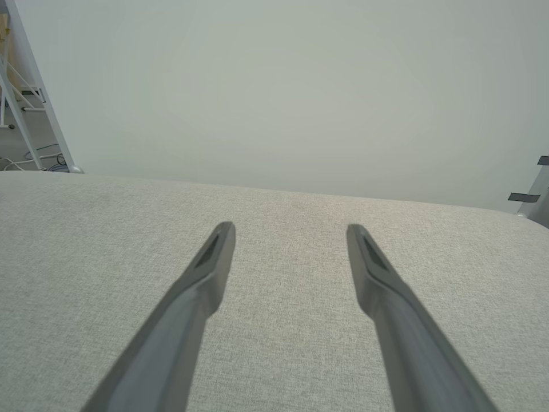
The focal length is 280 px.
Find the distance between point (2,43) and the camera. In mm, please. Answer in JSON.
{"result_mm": 2001}

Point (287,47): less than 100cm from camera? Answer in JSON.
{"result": true}

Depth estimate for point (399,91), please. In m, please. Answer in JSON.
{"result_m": 0.541}

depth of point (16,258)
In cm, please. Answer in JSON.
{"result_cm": 30.5}

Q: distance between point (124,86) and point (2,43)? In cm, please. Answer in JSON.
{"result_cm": 235.1}

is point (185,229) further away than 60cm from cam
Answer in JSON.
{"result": false}

